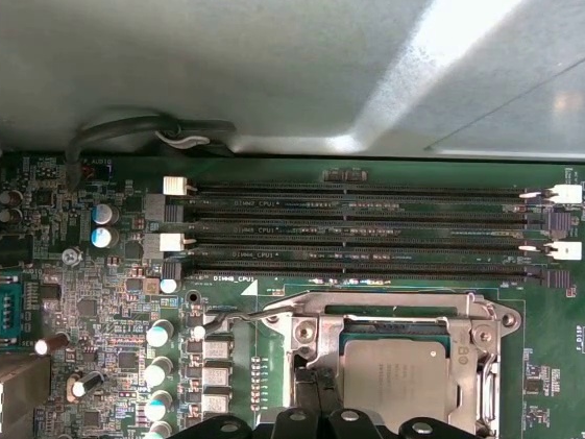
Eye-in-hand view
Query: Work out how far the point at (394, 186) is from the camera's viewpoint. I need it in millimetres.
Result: 165
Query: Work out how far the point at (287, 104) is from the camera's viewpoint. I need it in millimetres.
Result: 115
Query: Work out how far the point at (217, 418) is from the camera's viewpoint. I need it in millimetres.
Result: 101
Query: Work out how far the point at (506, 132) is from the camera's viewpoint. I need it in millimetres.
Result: 128
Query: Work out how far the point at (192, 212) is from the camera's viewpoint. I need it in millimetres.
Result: 160
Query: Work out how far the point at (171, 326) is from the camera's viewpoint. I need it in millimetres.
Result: 164
